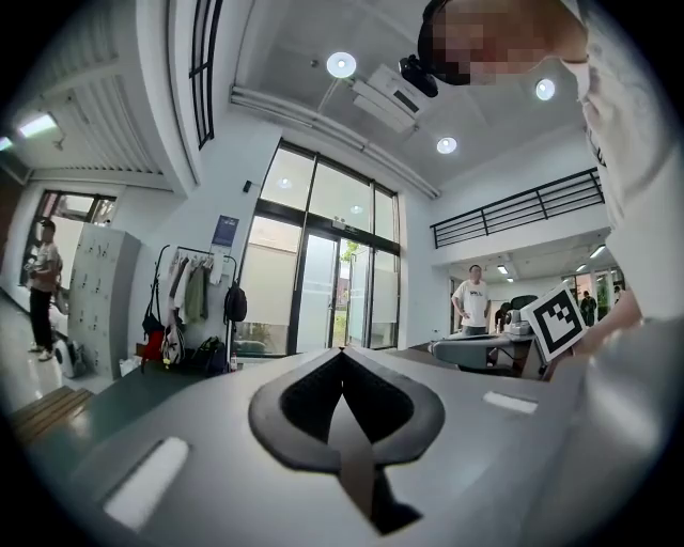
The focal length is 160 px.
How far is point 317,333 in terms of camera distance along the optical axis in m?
2.77

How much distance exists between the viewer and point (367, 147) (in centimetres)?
328.6

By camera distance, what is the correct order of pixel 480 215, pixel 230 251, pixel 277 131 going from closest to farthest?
pixel 230 251, pixel 277 131, pixel 480 215

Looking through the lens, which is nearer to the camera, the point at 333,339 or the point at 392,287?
the point at 333,339

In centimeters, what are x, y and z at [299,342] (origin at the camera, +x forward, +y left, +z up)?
(258.7, 71.9, -123.6)

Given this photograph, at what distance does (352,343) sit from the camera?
3498mm

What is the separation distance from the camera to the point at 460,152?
339.6 cm

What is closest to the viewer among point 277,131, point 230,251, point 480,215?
point 230,251

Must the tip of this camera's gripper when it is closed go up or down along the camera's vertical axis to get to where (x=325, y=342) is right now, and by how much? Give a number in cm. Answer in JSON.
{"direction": "down", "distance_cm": 127.4}

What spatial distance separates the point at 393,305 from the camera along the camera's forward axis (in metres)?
3.75

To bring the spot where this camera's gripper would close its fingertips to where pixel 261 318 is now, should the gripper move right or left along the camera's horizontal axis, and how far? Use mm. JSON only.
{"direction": "left", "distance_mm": 1282}

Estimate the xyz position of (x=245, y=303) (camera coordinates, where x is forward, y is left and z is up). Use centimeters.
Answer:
(176.6, 116.4, -40.9)

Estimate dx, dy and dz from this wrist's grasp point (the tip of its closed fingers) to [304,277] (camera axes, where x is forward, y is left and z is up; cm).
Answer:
(268.4, 67.2, -7.1)

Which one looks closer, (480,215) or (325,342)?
(325,342)

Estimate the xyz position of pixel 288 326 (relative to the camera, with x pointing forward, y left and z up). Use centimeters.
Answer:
(254.2, 89.6, -93.7)

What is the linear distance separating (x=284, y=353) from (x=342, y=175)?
3964 mm

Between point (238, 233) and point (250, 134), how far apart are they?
2.04 m

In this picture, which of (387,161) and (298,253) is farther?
(387,161)

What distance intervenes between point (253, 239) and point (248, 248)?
16.9 cm

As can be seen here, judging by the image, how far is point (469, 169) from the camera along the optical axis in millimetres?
3632

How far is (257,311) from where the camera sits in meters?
2.34

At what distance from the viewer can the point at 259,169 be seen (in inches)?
90.91

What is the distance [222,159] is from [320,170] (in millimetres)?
1984

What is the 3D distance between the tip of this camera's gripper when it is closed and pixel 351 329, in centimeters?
374.8

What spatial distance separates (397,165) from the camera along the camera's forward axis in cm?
371.8

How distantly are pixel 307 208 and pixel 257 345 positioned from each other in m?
2.56

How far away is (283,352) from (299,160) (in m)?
3.79
